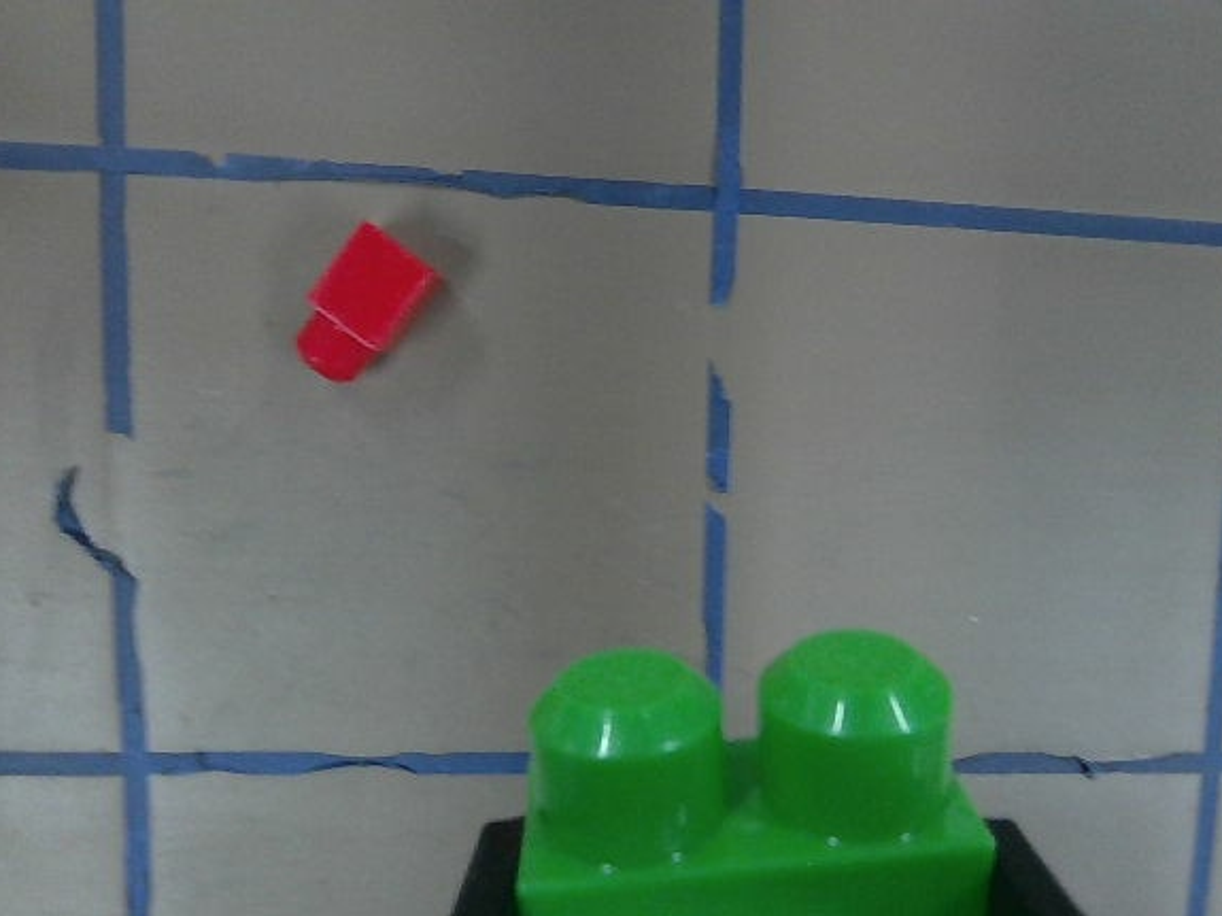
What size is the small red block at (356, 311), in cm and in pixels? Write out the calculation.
Physical size ≈ 5.8 cm
Endpoints: (314, 369), (405, 248)
Size in pixels = √((405 - 314)² + (369 - 248)²) = 151 px
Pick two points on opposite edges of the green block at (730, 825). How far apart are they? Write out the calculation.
Physical size ≈ 6.3 cm
Endpoints: (528, 825), (982, 825)
Size in pixels = 982 - 528 = 454 px
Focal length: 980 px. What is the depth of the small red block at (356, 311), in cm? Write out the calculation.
Distance from the camera = focal length × physical size / size in pixels = 980 × 5.8 / 151 = 37.6 cm
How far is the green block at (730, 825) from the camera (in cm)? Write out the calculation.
Distance from the camera = focal length × physical size / size in pixels = 980 × 6.3 / 454 = 13.6 cm
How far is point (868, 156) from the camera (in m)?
0.41
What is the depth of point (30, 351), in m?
0.38
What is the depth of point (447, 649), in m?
0.41
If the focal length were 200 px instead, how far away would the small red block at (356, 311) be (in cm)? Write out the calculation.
Distance from the camera = focal length × physical size / size in pixels = 200 × 5.8 / 151 = 7.7 cm
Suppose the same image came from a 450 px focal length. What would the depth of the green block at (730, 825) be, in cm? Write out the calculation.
Distance from the camera = focal length × physical size / size in pixels = 450 × 6.3 / 454 = 6.2 cm
